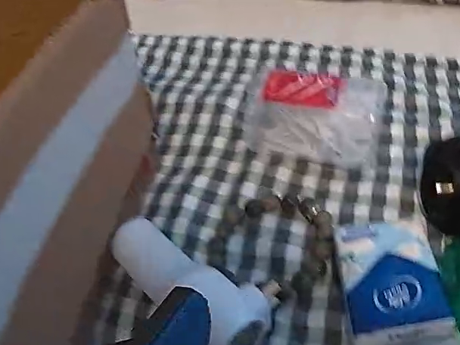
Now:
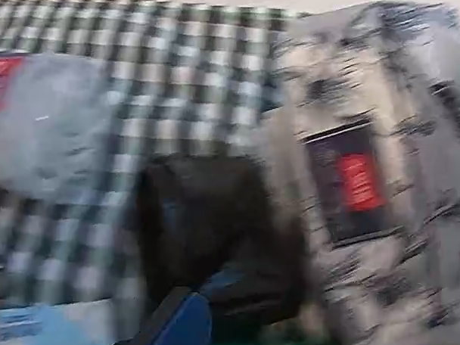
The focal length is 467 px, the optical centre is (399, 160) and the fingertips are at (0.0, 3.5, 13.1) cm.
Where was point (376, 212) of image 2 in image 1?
out of view
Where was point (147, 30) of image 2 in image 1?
[386, 70]
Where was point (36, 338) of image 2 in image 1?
[375, 238]
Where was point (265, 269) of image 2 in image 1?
out of view
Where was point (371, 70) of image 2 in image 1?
out of view
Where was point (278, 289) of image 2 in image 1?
out of view
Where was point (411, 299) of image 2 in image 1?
out of view
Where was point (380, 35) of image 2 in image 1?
out of view
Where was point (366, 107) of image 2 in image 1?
out of view
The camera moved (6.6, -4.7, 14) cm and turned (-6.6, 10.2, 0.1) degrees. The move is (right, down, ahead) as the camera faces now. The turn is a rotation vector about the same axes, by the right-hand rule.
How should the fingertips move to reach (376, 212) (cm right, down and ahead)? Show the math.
Match in image 1: out of view, so can't triangulate
Depth by eye ≈ 14.8 cm
Right of the camera = (x - centre x) * depth / focal length = (376 - 399) * 14.8 / 467 = -0.7 cm
Down from the camera = (y - centre y) * depth / focal length = (212 - 160) * 14.8 / 467 = 1.6 cm
From the fingertips = (right, down, depth) - fingertips = (-0.7, 1.6, 14.8) - (0.0, 3.5, 13.1) = (-0.7, -1.9, 1.7) cm
Is that point where the fingertips would close? no
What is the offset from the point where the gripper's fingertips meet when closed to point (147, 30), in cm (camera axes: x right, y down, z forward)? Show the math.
Match in image 1: (386, 70)
Lens distortion: too large to triangulate
Depth by eye ≈ 23.5 cm
Right of the camera ≈ -14.7 cm
Down from the camera ≈ -7.5 cm
From the fingertips = (right, down, depth) - fingertips = (-14.7, -7.5, 23.5) - (0.0, 3.5, 13.1) = (-14.7, -11.0, 10.4) cm
Is that point where the fingertips would close? no
